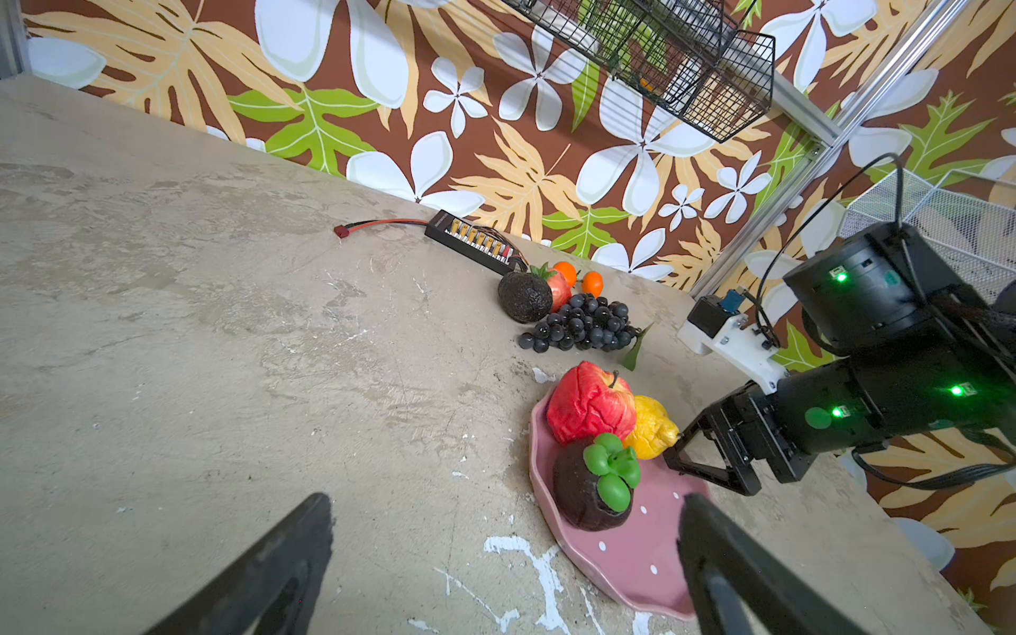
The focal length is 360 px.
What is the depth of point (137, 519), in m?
0.179
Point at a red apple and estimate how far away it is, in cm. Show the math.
Position in the image: (590, 408)
Endpoints: (549, 405), (633, 397)
Span in pixels = sqrt((633 - 549)**2 + (405 - 397)**2) = 84 px
True span ~ 7.1 cm
Depth = focal length * true span / span in pixels = 360 * 7.1 / 84 = 30.4 cm
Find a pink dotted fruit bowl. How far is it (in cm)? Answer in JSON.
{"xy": [626, 556], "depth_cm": 27.2}
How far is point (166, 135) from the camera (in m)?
0.418
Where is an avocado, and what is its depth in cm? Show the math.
Position in the image: (524, 289)
Endpoints: (497, 288), (551, 306)
Span in pixels = sqrt((551 - 497)**2 + (306 - 288)**2) = 57 px
True span ~ 6.9 cm
Depth = focal length * true span / span in pixels = 360 * 6.9 / 57 = 43.6 cm
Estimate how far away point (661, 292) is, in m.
0.778
